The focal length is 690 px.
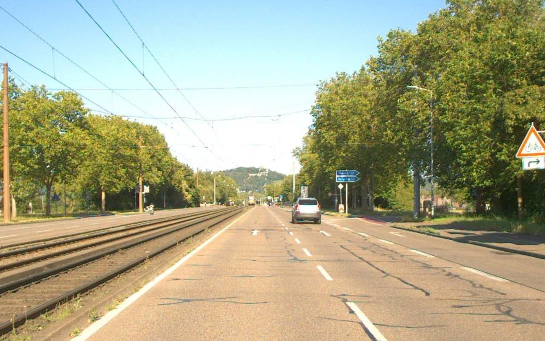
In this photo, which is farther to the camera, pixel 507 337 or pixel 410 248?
pixel 410 248

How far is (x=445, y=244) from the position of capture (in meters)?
25.0

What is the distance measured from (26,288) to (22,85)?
5846cm

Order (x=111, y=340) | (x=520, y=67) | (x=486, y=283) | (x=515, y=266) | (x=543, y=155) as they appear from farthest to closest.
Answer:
(x=520, y=67) > (x=543, y=155) > (x=515, y=266) > (x=486, y=283) > (x=111, y=340)

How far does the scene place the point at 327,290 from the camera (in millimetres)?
11748

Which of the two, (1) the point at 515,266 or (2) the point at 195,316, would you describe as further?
(1) the point at 515,266

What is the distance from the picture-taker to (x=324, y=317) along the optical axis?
9098 mm

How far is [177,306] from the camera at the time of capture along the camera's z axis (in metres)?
9.89

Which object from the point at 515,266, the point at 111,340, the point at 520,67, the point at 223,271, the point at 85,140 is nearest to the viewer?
the point at 111,340

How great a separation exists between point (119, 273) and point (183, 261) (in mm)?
2222

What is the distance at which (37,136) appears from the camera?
67020 mm

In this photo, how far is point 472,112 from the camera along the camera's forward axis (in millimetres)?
40283

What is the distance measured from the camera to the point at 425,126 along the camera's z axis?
50.7 m

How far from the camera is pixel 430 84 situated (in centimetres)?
5037

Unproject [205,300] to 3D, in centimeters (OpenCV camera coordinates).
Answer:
(-104, 191, 1067)

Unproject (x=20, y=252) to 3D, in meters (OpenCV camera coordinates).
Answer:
(-8.01, 2.49, 21.98)

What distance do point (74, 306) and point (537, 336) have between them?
6.15 meters

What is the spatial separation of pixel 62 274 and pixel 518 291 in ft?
32.4

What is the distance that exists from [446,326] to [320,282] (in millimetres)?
4632

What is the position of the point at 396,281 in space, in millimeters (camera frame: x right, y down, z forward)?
(2385, 2032, 13258)

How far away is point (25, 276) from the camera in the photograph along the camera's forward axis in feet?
50.3

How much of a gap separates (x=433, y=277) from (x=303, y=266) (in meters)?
3.50

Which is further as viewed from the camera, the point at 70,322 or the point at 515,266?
the point at 515,266
